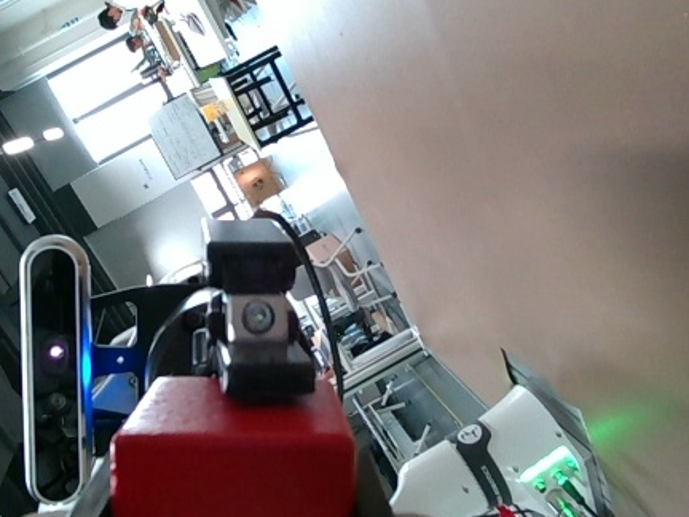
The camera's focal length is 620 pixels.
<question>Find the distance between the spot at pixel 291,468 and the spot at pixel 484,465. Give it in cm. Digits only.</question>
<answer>82.8</answer>
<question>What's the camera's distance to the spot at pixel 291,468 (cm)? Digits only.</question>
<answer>12.5</answer>
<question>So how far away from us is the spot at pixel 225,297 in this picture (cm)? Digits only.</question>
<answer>15.9</answer>
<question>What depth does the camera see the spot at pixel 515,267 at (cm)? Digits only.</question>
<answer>75.9</answer>
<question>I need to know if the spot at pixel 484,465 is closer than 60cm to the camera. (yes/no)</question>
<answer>no</answer>
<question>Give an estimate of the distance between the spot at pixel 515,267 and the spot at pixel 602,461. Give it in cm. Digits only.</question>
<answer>29.8</answer>
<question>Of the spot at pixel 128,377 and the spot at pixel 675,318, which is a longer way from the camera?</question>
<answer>spot at pixel 675,318</answer>
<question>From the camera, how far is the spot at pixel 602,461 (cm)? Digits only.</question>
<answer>83.7</answer>
